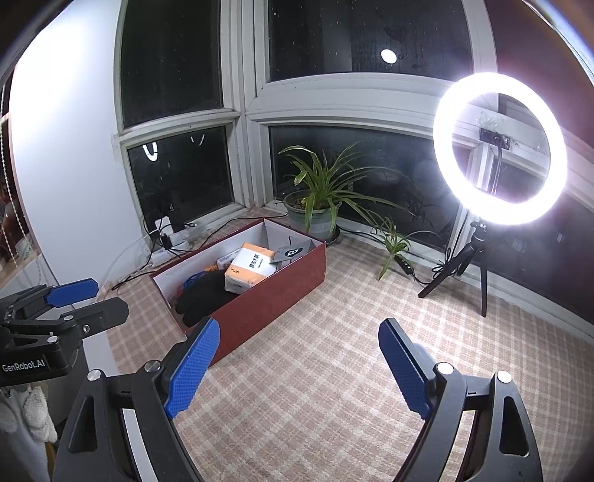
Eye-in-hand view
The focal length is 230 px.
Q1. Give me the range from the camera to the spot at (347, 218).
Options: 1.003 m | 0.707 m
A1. 0.707 m

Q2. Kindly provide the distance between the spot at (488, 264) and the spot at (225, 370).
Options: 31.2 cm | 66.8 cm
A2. 66.8 cm

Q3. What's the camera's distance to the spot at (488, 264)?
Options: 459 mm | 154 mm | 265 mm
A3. 459 mm

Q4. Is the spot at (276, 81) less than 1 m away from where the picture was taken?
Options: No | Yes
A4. Yes

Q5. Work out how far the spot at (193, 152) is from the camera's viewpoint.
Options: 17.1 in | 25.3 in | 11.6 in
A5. 25.3 in

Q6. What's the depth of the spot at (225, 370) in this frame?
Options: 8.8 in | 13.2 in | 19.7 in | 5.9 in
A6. 13.2 in

